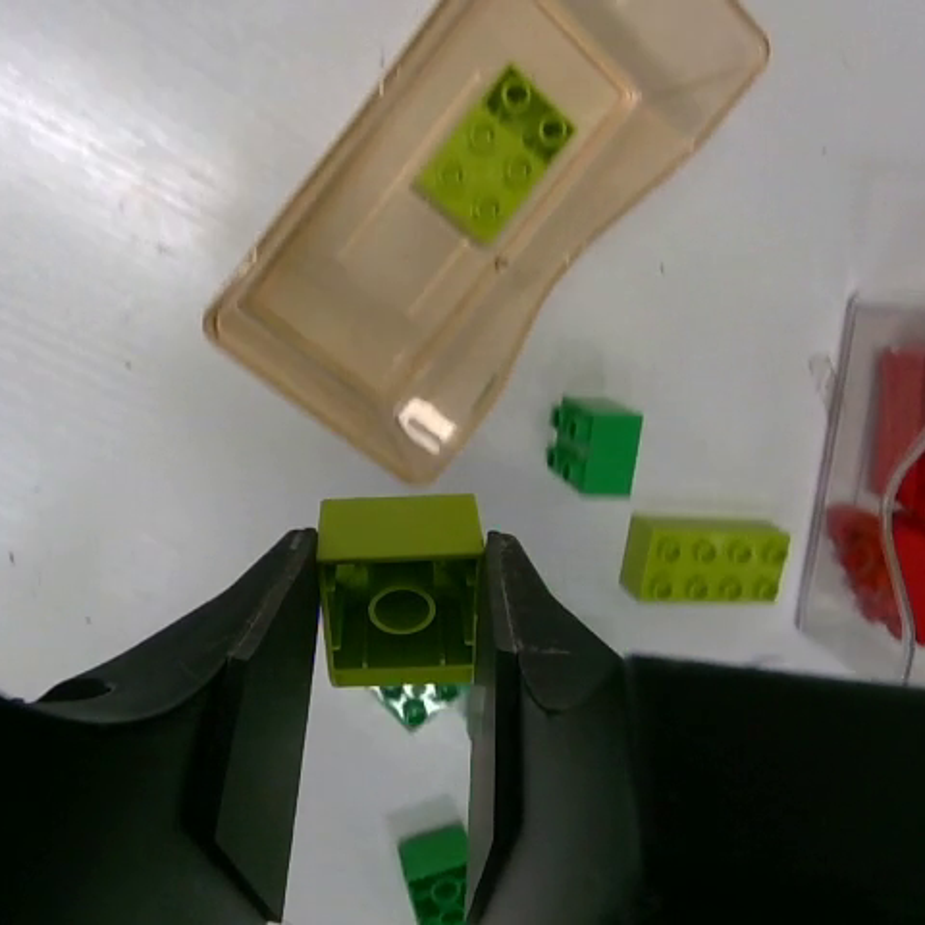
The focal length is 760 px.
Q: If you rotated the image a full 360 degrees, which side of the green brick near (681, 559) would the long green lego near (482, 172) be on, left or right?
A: left
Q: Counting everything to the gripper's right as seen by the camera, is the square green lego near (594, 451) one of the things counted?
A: yes
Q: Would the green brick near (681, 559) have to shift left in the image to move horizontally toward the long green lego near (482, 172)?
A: yes
